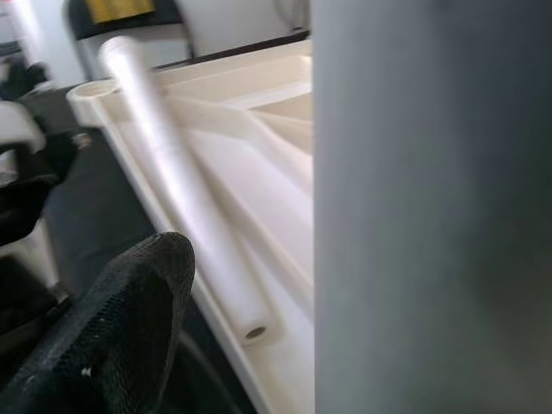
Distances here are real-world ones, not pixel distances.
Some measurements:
The distance separating the spot at pixel (121, 368) and the spot at pixel (435, 298) is roughly 4.8 centimeters.
The spot at pixel (435, 298) lies at roughly 5.7 centimeters from the camera.
The segment joining the spot at pixel (433, 289) and the spot at pixel (367, 37) has a length of 3.4 centimeters.
Seen from the camera, the spot at pixel (433, 289) lies at a depth of 5.6 centimeters.
The 3D distance between the spot at pixel (149, 343) and the spot at pixel (367, 176) comes to 4.6 centimeters.
The spot at pixel (149, 343) appears at a camera distance of 7.0 centimeters.
